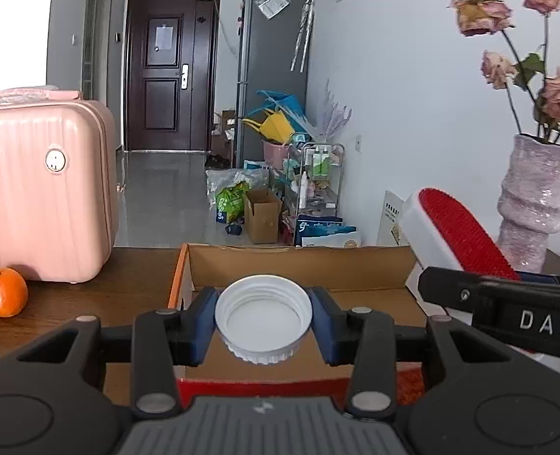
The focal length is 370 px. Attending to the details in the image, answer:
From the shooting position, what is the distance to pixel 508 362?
6.8cm

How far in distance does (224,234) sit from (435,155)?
158.5 cm

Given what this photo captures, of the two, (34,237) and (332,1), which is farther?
(332,1)

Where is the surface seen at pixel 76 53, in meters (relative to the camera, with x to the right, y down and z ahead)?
(-1.730, -1.463, 2.531)

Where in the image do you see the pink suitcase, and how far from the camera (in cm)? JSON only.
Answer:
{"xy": [16, 192], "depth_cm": 36.0}

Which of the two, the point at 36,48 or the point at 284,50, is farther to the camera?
the point at 284,50

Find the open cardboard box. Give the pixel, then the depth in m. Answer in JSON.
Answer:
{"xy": [297, 266], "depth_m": 0.474}

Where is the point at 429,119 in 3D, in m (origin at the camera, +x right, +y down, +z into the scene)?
(0.544, -0.383, 1.218)

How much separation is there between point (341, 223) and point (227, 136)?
212.1 centimetres

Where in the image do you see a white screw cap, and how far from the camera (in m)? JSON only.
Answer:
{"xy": [263, 319], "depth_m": 0.126}

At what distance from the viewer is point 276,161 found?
2.58m

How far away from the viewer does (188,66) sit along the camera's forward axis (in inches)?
163.39

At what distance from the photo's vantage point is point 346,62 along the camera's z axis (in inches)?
78.47

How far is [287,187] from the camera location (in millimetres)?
2310

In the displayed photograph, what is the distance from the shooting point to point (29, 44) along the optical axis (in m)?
1.90

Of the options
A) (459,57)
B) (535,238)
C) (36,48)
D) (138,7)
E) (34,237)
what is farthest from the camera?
(138,7)

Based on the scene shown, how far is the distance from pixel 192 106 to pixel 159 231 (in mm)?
2484

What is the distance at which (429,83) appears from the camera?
119.0 centimetres

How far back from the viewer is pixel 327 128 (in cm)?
235.2

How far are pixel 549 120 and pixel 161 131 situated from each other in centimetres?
453.2
